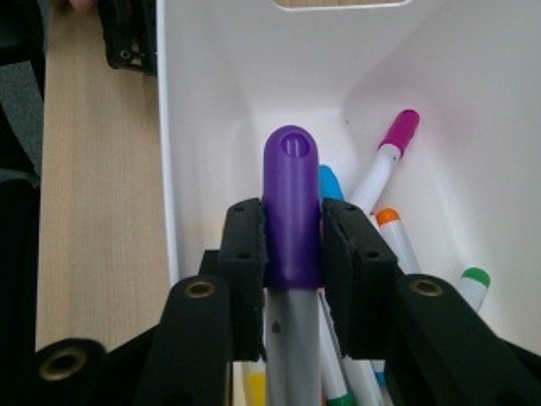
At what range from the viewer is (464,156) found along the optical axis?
0.801 feet

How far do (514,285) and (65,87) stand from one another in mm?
326

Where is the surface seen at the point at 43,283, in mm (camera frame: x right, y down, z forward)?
(-138, 49, 218)

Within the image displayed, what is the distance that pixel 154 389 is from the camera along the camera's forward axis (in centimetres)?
4.7

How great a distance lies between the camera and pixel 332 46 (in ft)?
0.73

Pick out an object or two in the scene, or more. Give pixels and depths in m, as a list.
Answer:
- bin [531,153]: 0.196 m
- magenta-capped marker [398,129]: 0.255 m
- grey-barrelled marker [289,170]: 0.113 m

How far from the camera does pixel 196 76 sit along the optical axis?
191 millimetres

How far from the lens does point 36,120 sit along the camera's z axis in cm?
95.7

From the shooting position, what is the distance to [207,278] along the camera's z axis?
7.1 centimetres

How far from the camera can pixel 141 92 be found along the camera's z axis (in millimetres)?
269

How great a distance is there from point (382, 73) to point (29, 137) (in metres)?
0.99

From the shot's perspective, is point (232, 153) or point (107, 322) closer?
point (107, 322)

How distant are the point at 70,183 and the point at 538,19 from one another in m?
0.28

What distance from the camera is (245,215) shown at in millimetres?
96

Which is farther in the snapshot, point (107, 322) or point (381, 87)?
point (381, 87)

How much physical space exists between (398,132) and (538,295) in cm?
12.5

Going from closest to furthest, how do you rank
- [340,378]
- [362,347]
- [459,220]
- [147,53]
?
[362,347]
[340,378]
[147,53]
[459,220]

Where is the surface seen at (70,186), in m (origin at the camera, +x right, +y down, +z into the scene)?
(-0.133, -0.011, 0.240)
